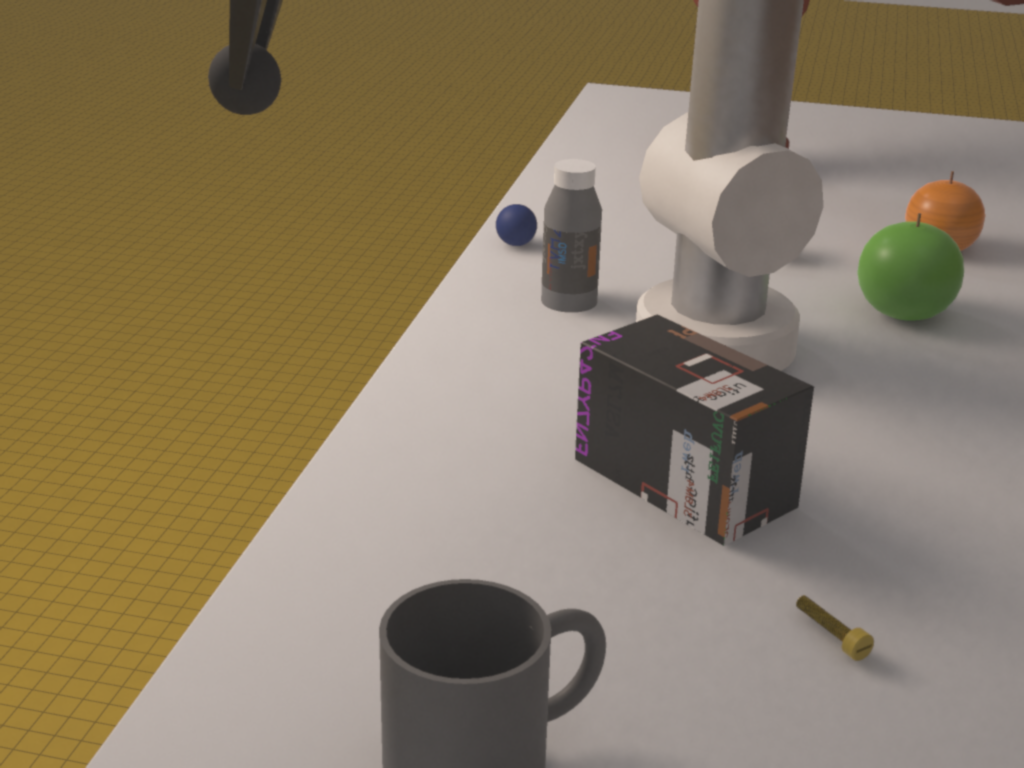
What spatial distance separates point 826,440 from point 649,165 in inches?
8.82

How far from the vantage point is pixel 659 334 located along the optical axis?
87.9 centimetres

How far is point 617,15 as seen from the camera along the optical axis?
16.093 ft

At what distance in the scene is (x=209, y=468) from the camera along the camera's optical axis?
2241mm

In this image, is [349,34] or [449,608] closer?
[449,608]

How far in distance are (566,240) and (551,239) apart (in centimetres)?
1.3

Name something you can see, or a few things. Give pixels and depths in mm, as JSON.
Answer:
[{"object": "mug", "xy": [474, 648], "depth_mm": 664}, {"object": "box", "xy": [692, 426], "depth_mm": 814}]

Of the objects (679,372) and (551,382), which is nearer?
(679,372)

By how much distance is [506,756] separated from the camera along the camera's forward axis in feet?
2.001

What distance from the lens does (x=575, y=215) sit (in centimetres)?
106.5

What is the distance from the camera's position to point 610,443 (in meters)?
0.874

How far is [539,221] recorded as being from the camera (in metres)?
1.266

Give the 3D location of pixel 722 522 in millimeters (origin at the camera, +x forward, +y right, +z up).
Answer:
(818, 117, -77)

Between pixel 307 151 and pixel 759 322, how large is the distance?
2712 millimetres

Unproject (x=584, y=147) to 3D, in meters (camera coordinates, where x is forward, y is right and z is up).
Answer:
(1.448, 0.071, 0.233)

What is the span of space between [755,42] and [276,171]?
8.678 feet

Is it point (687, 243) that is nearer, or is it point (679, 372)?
point (679, 372)

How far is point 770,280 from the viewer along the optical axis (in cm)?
116.2
